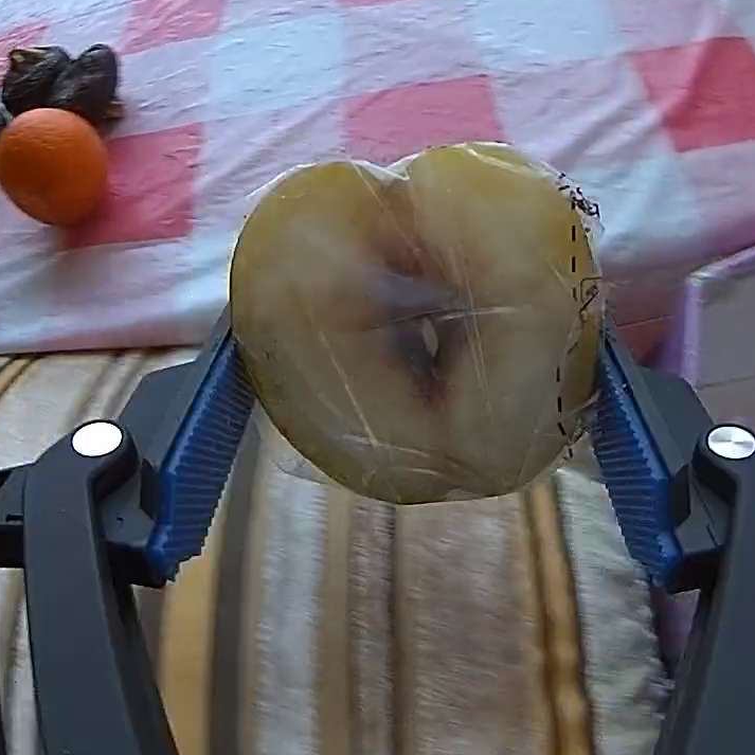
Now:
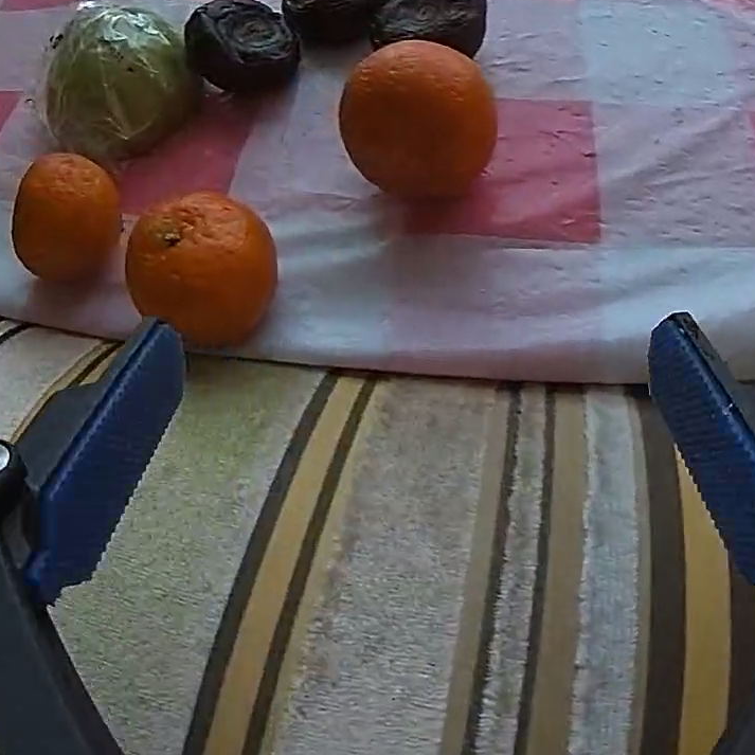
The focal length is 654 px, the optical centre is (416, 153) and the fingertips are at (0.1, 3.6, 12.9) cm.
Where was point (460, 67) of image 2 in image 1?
[58, 123]
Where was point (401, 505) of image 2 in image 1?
[15, 430]
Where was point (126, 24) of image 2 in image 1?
out of view
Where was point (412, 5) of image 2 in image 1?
[69, 77]
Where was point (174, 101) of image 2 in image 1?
out of view
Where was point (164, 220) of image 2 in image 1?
out of view
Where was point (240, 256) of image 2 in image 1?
out of view
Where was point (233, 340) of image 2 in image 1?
out of view
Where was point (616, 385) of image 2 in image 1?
[192, 344]
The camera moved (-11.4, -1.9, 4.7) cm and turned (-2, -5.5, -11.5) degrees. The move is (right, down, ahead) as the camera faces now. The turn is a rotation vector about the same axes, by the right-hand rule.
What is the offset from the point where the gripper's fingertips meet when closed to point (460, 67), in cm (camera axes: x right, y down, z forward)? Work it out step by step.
Same point in image 1: (58, 123)
Lens distortion: too large to triangulate
Estimated depth ≈ 17.0 cm
Right of the camera = (x - centre x) * depth / focal length = (460 - 416) * 17.0 / 654 = 1.1 cm
Down from the camera = (y - centre y) * depth / focal length = (67 - 153) * 17.0 / 654 = -2.2 cm
Offset = (right, down, depth) - fingertips = (1.1, -2.2, 17.0) - (0.1, 3.6, 12.9) = (1.0, -5.8, 4.1) cm
Would the fingertips close on that exact spot? no
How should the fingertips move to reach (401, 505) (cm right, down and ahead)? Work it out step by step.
Same point in image 1: (15, 430)
Lens distortion: too large to triangulate
Estimated depth ≈ 12.3 cm
Right of the camera ≈ -0.3 cm
Down from the camera ≈ 7.4 cm
Offset = (right, down, depth) - fingertips = (-0.3, 7.4, 12.3) - (0.1, 3.6, 12.9) = (-0.4, 3.8, -0.6) cm
Would the fingertips close on that exact spot? no
